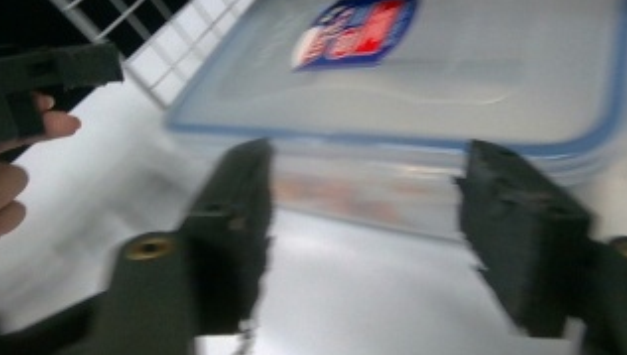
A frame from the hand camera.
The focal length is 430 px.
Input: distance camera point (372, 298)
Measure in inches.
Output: 7.8
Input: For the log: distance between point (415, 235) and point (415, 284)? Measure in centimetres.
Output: 2.5
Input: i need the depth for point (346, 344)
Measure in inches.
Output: 7.5
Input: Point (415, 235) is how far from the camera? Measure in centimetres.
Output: 20.7
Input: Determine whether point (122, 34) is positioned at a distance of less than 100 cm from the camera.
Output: yes
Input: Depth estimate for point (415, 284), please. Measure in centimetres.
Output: 19.2
